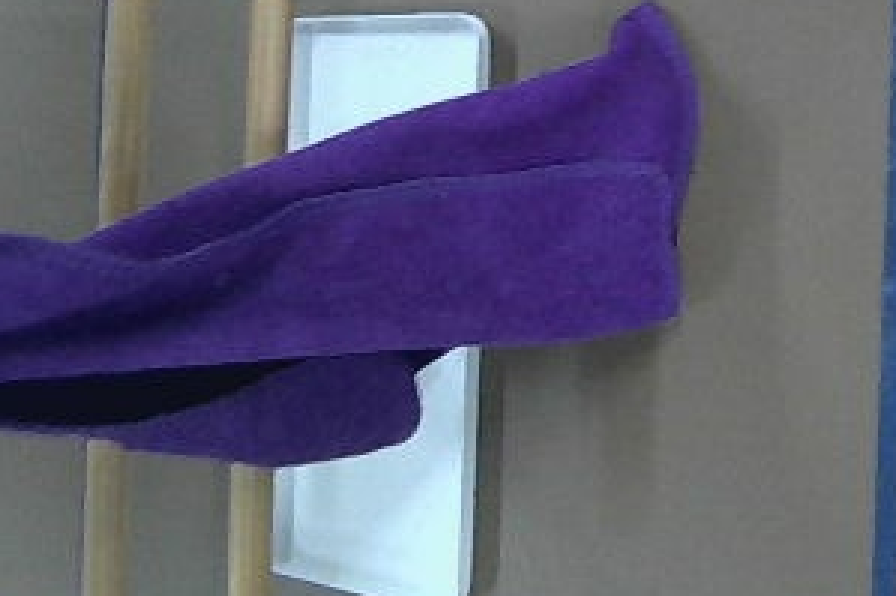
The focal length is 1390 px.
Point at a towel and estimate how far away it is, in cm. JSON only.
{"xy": [262, 312], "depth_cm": 44.3}
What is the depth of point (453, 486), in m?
0.562
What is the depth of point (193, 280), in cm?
43.5
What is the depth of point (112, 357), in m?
0.421
